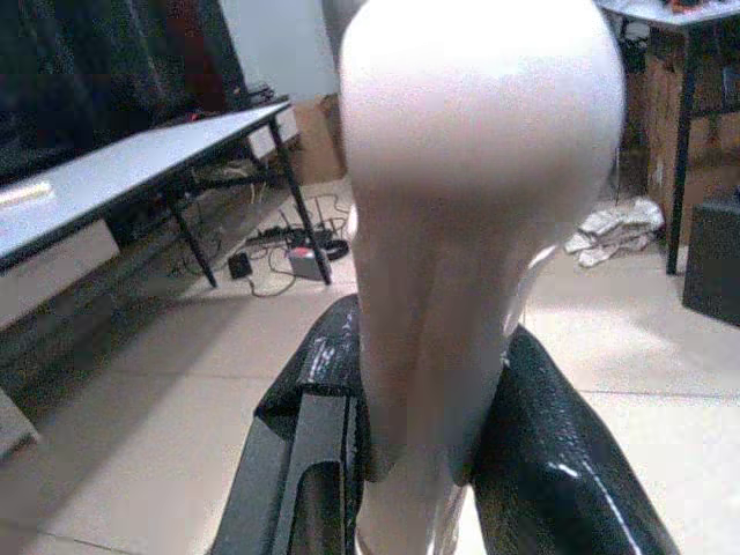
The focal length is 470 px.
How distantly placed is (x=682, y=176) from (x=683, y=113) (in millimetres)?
148

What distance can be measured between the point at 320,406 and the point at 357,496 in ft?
0.041

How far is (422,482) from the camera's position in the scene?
7.2 cm

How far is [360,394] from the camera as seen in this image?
0.063 metres

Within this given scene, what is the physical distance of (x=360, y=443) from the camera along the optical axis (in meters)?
0.063

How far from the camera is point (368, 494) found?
7.9cm

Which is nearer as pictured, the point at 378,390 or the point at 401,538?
the point at 378,390

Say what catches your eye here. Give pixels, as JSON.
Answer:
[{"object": "white broom handle", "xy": [464, 230]}]

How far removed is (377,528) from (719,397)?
42.38 inches

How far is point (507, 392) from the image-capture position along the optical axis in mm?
63

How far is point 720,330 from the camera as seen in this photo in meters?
1.030

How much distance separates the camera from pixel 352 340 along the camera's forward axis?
0.234 ft

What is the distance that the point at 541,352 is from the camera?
0.232 ft

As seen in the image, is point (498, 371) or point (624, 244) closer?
point (498, 371)

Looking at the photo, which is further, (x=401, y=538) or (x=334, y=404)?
(x=401, y=538)

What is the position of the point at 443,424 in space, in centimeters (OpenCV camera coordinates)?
(0.9, 2.0, 6.3)

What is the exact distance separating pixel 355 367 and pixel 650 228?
1461mm

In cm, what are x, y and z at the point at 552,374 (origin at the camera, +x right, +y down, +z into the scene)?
(2.5, 1.4, 6.6)
